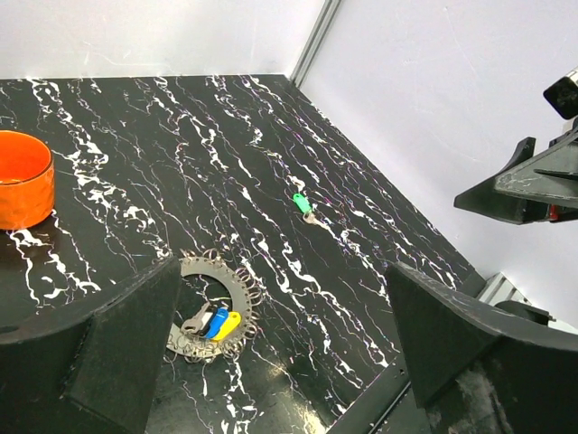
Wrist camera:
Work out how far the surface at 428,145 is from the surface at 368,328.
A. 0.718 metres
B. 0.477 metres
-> B.
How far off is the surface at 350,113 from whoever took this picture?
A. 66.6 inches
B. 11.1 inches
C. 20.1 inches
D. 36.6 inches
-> D.
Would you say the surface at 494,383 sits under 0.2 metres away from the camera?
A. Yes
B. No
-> A.
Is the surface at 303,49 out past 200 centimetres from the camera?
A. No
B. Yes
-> A.
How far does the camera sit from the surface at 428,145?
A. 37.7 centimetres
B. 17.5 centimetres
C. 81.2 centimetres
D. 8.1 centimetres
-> C.
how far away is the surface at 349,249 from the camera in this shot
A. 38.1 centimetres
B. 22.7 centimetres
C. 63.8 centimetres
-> C.
